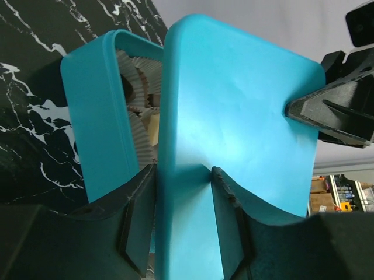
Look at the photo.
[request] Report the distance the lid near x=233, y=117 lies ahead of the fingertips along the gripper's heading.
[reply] 1.5 inches
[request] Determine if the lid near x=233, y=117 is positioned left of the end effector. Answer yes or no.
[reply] no
